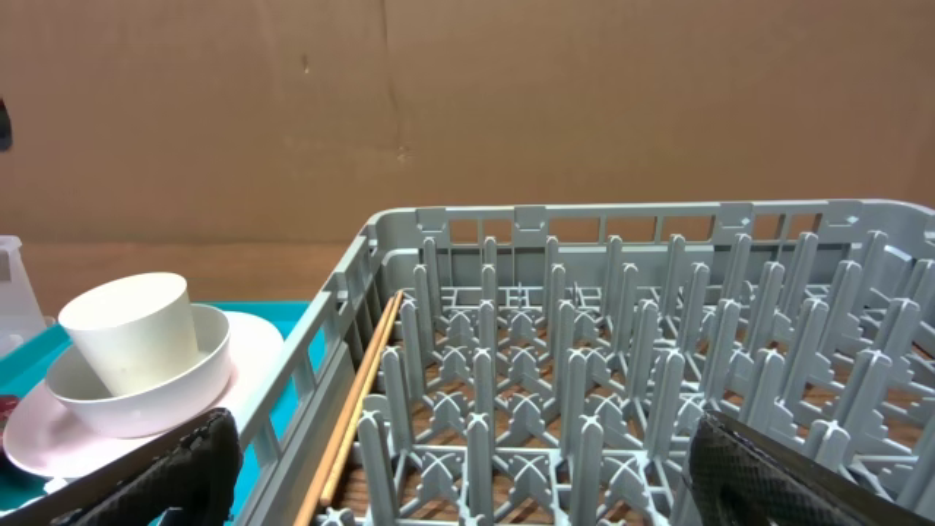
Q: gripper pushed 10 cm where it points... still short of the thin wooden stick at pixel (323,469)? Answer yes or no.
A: Yes
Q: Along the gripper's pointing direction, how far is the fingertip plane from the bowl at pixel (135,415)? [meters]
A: The bowl at pixel (135,415): 0.168 m.
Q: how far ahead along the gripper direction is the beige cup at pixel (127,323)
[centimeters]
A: Still 18.8 cm.
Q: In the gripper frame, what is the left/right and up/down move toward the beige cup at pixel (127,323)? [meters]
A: Go 0.220 m left and 0.093 m down.
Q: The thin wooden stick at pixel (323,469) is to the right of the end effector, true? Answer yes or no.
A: No
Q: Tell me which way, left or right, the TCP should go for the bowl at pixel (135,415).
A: Going by the photo, left.
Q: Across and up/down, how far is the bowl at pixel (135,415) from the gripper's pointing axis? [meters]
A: It's 0.220 m left and 0.152 m down.
